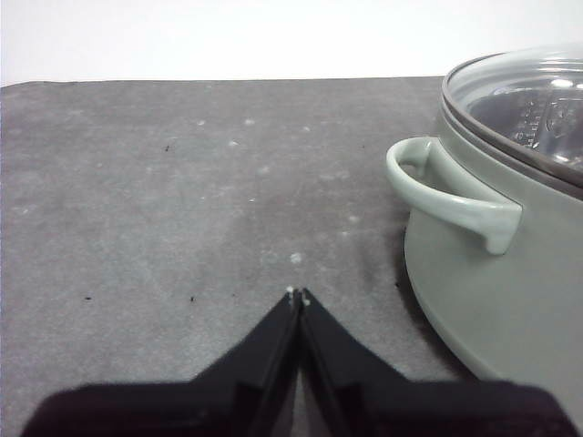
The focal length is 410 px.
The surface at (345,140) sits 518 millimetres from the camera.
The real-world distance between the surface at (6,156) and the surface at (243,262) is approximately 350 millimetres.
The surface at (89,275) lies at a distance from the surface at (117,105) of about 395 millimetres.
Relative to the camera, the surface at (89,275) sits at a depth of 311 millimetres.
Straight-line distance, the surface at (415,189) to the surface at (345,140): 352 millimetres.
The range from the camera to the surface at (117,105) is 623 millimetres.
